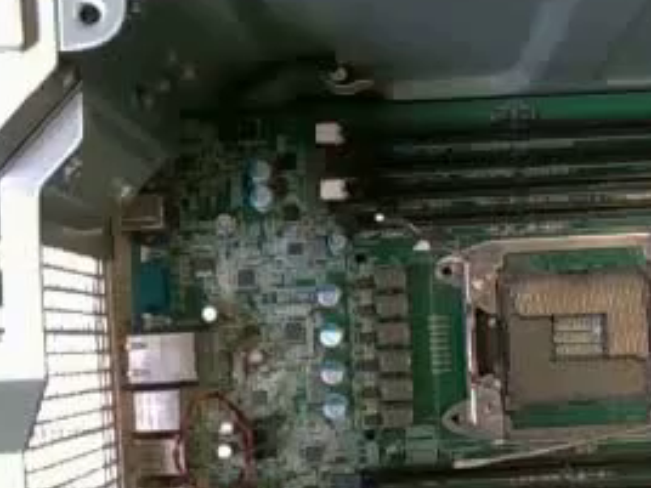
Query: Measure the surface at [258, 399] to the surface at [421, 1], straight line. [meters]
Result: That's roughly 0.171 m.
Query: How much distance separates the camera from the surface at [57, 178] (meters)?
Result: The surface at [57, 178] sits about 0.241 m away.
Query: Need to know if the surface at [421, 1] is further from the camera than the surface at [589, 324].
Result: No.
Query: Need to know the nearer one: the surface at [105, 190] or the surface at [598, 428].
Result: The nearer one is the surface at [105, 190].
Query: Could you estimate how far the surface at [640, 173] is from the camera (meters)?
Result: 0.353 m from the camera.
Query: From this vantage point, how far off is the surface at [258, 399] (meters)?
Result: 0.358 m from the camera.
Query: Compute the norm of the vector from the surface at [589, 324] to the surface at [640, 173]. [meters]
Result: Somewhere around 0.059 m.
